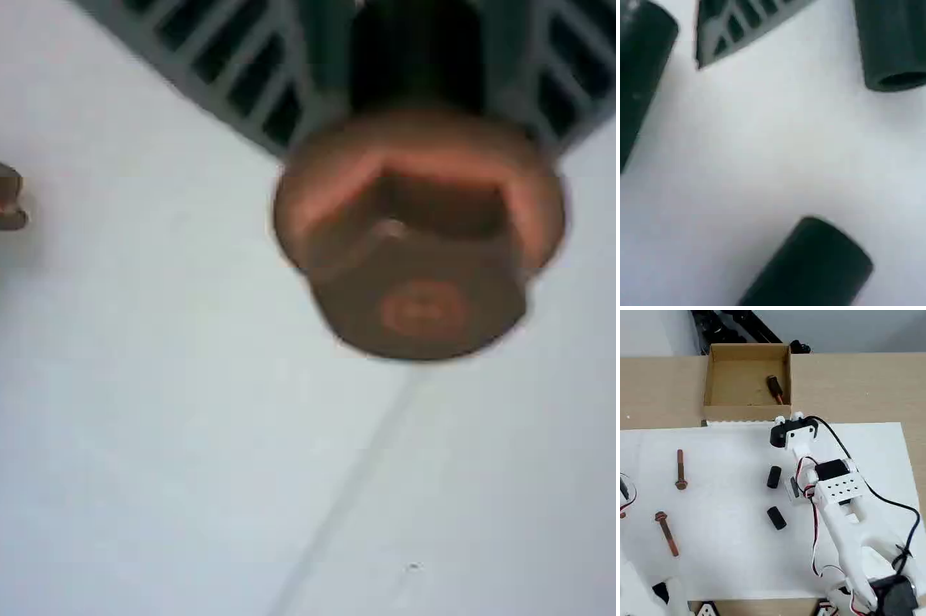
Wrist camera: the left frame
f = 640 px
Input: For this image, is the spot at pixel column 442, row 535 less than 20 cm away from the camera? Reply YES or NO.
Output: NO
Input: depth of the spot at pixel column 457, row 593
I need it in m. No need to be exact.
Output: ~0.24 m
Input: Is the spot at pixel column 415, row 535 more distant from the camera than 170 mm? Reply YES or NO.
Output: YES
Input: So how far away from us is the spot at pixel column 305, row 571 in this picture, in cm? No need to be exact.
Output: ~24 cm
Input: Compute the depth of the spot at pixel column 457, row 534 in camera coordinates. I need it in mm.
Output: ~243 mm
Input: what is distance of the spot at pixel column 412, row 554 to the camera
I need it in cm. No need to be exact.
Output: ~24 cm
